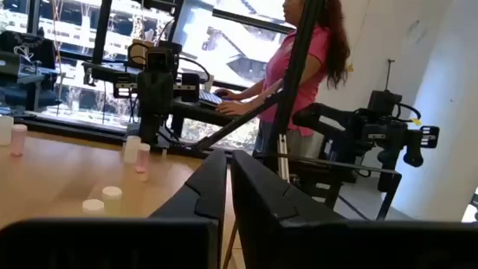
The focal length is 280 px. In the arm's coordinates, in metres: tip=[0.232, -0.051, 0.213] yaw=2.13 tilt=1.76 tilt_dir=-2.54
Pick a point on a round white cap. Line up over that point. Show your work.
Round white cap: at (93, 205)
Where the gripper would land: below the picture
Offset right in the picture: about -0.115 m
Offset up in the picture: about 0.233 m
Picture right, in the arm's axes = (cos(yaw), sin(yaw)) = (cos(2.13), sin(2.13)) = (-0.531, 0.848)
Picture up, in the arm's axes = (-sin(yaw), cos(yaw)) = (-0.848, -0.531)
Move = offset right * picture right + offset up * picture up = -0.115 * (-0.531, 0.848) + 0.233 * (-0.848, -0.531) = (-0.137, -0.221) m
Target = tip + move = (0.232, -0.051) + (-0.137, -0.221) = (0.095, -0.272) m
Distance to move = sqrt((-0.137)^2 + (-0.221)^2) = 0.260 m
Lined up already (within 0.02 m)? 0.260 >= 0.02, so no
